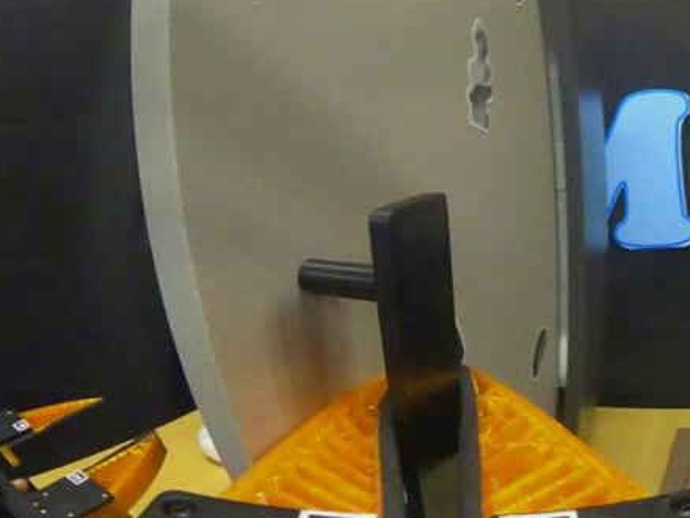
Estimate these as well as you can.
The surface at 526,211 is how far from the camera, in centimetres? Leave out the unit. 30.6
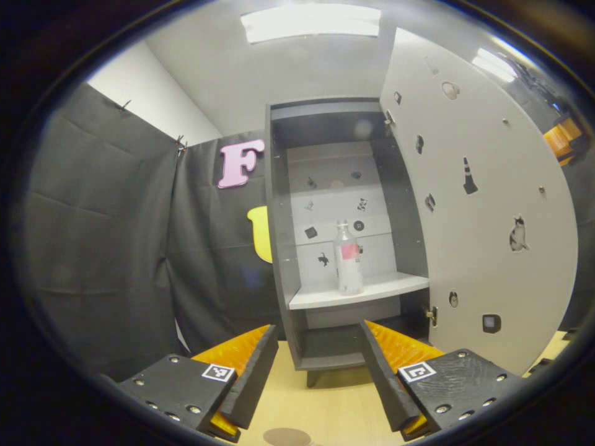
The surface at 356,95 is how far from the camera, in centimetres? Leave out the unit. 52.5
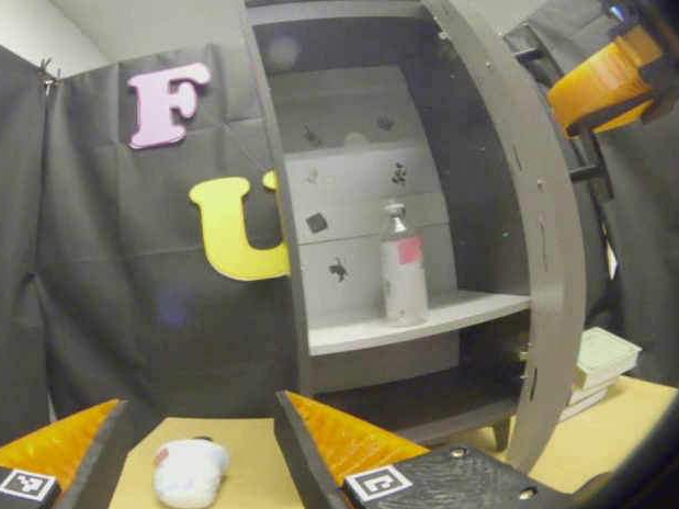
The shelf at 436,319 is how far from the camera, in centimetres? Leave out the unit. 54.2
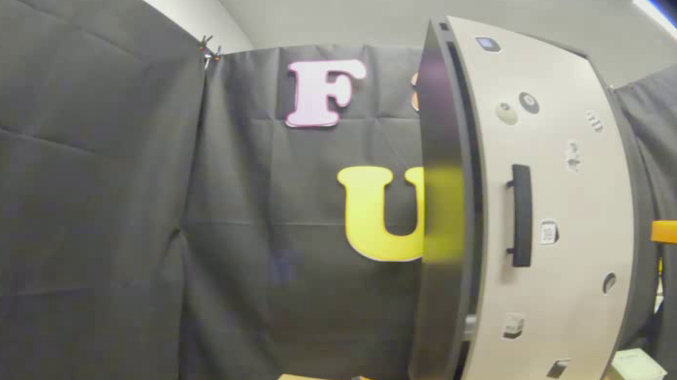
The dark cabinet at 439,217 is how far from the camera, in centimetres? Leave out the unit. 61.7
